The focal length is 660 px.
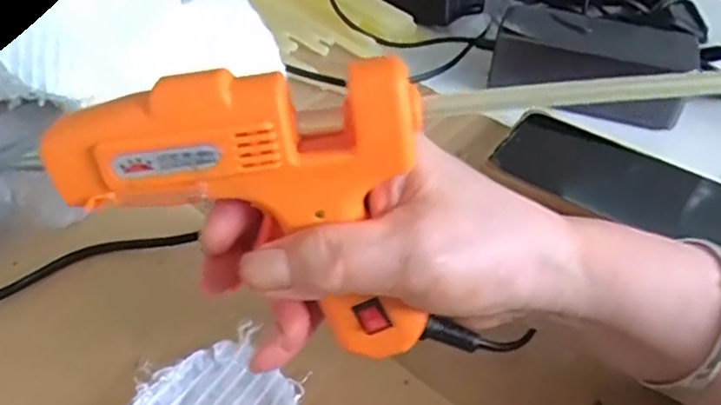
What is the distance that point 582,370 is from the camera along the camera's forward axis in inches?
11.45

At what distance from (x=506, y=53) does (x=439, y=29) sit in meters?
0.11

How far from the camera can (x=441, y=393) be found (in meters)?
0.29

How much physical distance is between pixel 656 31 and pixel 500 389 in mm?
292

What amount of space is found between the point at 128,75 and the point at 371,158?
0.813 feet

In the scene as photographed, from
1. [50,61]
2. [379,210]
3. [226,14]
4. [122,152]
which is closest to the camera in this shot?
[122,152]

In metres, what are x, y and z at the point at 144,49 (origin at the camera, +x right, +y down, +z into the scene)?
(-0.131, -0.093, 0.398)

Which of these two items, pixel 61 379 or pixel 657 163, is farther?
pixel 657 163

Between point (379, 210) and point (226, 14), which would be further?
point (226, 14)

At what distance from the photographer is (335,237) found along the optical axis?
202mm

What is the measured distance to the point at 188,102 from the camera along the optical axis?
0.623ft

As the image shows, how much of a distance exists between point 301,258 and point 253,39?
0.919 feet

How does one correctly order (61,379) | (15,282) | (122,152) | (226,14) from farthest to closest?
(226,14) → (15,282) → (61,379) → (122,152)

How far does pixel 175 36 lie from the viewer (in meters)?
0.41

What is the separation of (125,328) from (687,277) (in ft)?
0.78

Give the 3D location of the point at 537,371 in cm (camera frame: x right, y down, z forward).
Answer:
(7.9, 7.6, 29.5)

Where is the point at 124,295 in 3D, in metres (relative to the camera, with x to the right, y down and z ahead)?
(-0.111, 0.044, 0.310)

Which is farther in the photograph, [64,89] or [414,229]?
[64,89]

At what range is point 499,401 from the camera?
28.4cm

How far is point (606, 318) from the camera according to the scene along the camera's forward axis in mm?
241

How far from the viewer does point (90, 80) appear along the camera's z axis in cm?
38.0

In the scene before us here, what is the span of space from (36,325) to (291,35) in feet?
0.98

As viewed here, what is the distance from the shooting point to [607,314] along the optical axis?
9.40 inches
